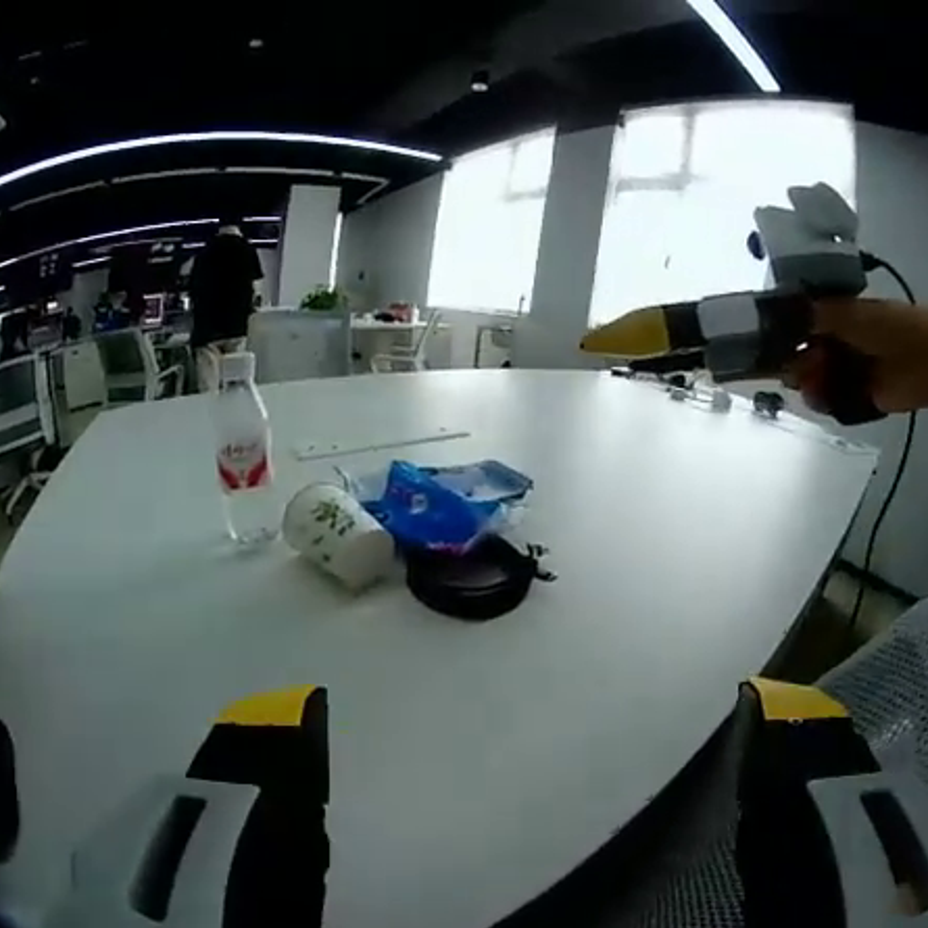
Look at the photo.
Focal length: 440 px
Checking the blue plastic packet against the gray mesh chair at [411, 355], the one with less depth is the blue plastic packet.
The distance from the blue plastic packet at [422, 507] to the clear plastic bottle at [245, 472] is 17.0 cm.
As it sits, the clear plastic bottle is 16.5 cm tall.
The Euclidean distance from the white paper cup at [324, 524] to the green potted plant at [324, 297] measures 383.4 cm.
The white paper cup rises 6.3 cm from the table.
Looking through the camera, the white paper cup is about 31.8 cm away.
